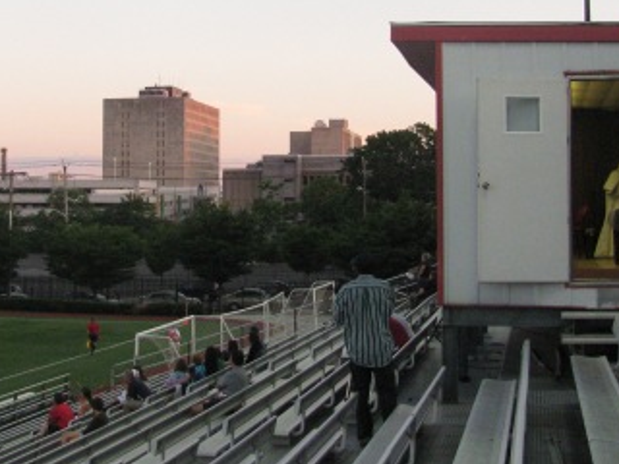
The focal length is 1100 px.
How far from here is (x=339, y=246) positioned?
65652 millimetres

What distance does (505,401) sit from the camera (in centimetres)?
1020

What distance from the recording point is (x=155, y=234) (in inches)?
2796

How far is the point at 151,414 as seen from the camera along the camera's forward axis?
40.6 feet

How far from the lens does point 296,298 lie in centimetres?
2801

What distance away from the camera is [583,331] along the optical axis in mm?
13674

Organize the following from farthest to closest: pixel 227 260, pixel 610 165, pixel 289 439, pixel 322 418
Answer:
1. pixel 227 260
2. pixel 610 165
3. pixel 322 418
4. pixel 289 439

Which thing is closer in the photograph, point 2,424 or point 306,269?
point 2,424

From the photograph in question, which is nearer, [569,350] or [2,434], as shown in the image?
[569,350]

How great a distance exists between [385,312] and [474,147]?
3020 millimetres

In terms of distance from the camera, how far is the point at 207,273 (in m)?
64.2

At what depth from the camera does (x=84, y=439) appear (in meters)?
11.4

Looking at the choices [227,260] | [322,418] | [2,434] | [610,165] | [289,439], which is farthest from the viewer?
[227,260]

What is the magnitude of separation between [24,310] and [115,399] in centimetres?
4265

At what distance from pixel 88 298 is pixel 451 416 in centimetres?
5665

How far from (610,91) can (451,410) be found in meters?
5.18

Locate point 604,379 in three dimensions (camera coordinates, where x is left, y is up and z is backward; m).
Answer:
(-2.52, -1.26, -9.82)

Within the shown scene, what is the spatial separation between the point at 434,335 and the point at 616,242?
3.93 m

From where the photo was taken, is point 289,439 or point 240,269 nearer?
point 289,439

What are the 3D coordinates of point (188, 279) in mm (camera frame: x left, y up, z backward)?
(8347, -3279, -75705)

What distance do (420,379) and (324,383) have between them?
226 centimetres

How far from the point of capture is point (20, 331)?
4967 centimetres

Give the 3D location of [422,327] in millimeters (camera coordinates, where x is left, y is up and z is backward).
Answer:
(-1463, -1242, -14658)
